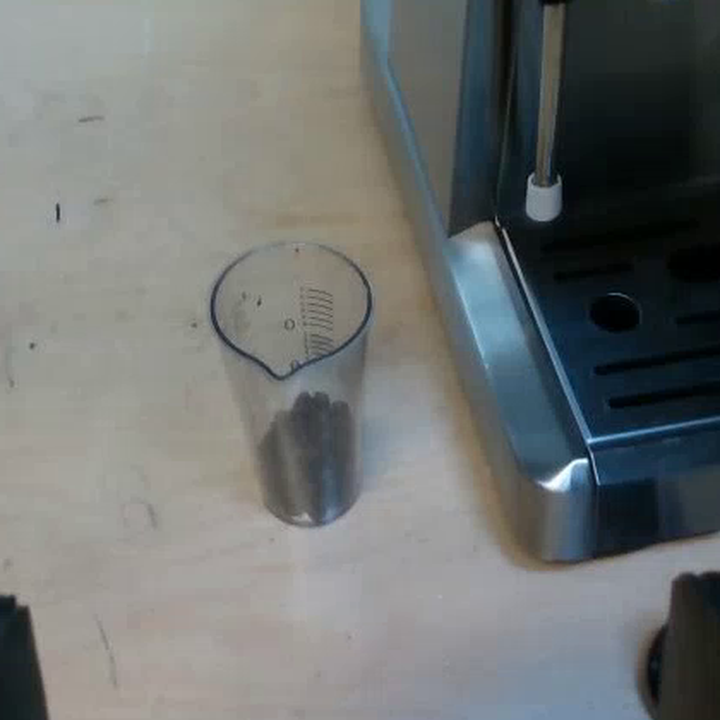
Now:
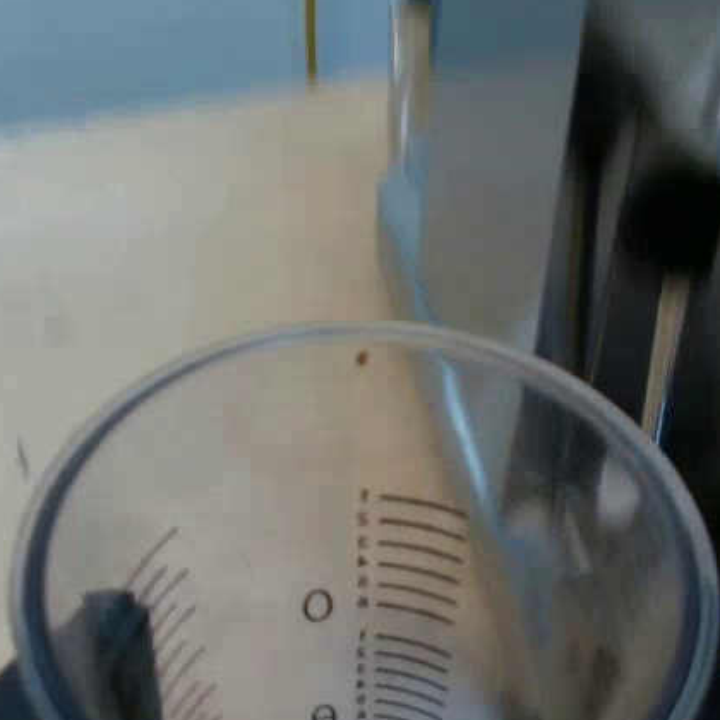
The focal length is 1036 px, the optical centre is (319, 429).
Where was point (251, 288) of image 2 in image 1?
[253, 89]
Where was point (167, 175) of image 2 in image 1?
out of view
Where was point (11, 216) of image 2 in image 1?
[51, 24]
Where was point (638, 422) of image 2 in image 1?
[532, 135]
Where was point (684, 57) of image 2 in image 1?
out of view
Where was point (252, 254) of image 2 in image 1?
[256, 62]
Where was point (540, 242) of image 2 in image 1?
out of view
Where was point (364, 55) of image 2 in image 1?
out of view
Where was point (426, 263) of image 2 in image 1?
[395, 51]
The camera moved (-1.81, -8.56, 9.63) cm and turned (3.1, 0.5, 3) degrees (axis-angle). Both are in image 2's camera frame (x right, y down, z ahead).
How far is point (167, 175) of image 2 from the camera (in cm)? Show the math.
Same point in image 1: out of view, so can't triangulate
Depth: about 52.3 cm
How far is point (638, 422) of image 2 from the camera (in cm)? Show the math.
Same point in image 1: (532, 135)
Lens distortion: small
Without the rotation = (532, 135) rotated by (-3.1, -0.5, -3) degrees = (506, 185)
Parallax in y = 185 - 422 = -237 px
Pixels from centre = 185 - 429 = -244 px
Depth = (focal length * move down - pixels from centre * move ahead) / parallax = (1036 * (-8.56) - (-244) * 9.63) / (-237) = (-8868.16 - (-2349.72)) / (-237) = -6518.44 / (-237) = 27.5 cm
